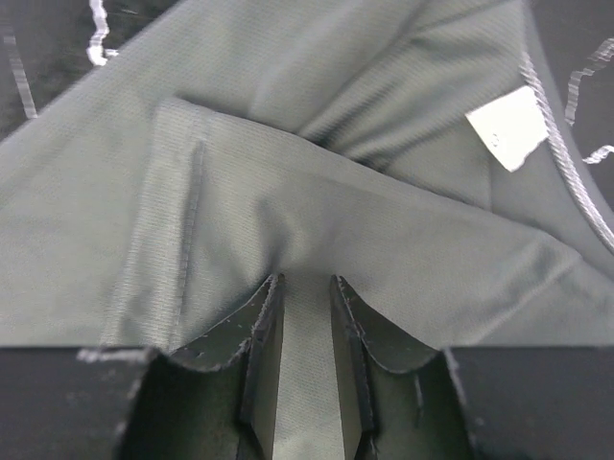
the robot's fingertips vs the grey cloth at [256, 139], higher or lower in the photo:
lower
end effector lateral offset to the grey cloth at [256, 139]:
left by 1.7 centimeters
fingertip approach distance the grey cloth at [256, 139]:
3.1 centimeters
